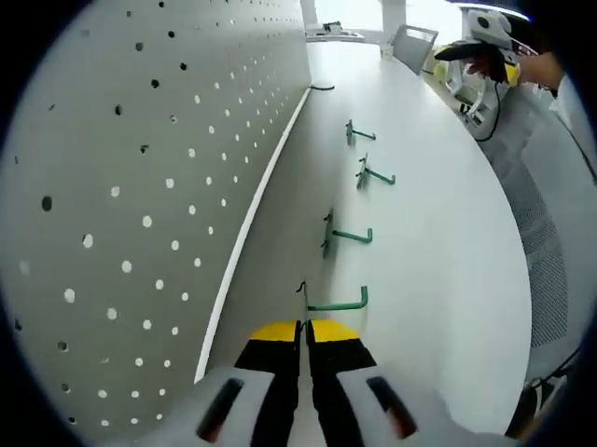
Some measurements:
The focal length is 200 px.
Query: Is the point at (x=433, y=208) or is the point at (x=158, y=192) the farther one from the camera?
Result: The point at (x=433, y=208) is further away.
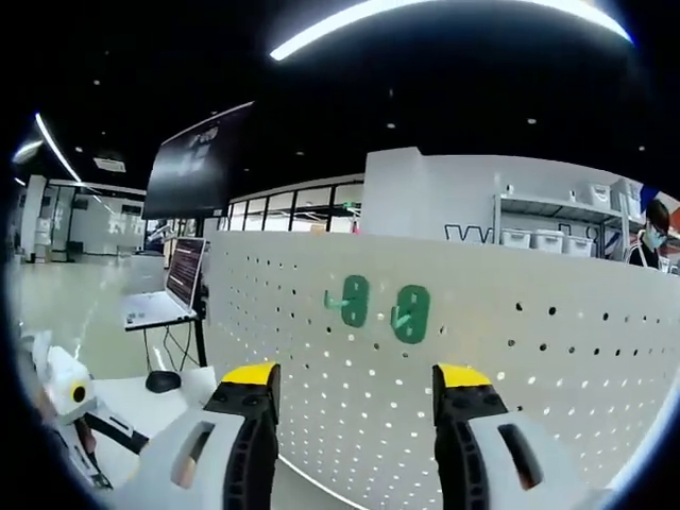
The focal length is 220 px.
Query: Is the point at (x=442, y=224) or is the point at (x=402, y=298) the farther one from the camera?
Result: The point at (x=442, y=224) is further away.
